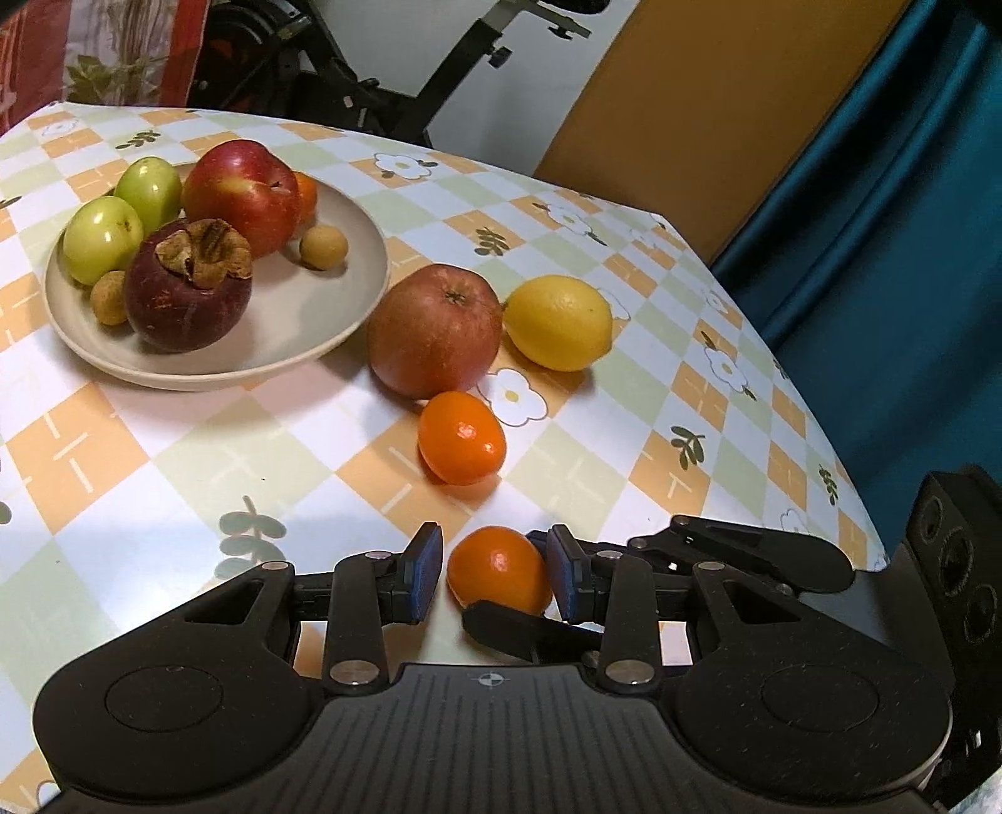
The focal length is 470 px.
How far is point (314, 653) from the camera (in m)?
0.137
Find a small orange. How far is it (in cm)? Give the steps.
Pixel: (461, 439)
Endpoints: (438, 394), (480, 479)
Span in pixels = sqrt((480 - 438)^2 + (479 - 394)^2) = 95 px
Real span ≈ 4.0 cm
Depth = focal length * real span / span in pixels = 470 * 4.0 / 95 = 19.8 cm
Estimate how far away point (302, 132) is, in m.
0.359
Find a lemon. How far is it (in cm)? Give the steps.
Pixel: (558, 320)
Endpoints: (558, 275), (558, 370)
Span in pixels = 370 - 275 = 95 px
Real span ≈ 5.4 cm
Depth = focal length * real span / span in pixels = 470 * 5.4 / 95 = 26.7 cm
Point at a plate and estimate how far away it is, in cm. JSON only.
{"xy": [300, 312], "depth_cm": 22.2}
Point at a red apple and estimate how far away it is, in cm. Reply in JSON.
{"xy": [238, 185], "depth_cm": 17.7}
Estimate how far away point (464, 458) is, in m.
0.186
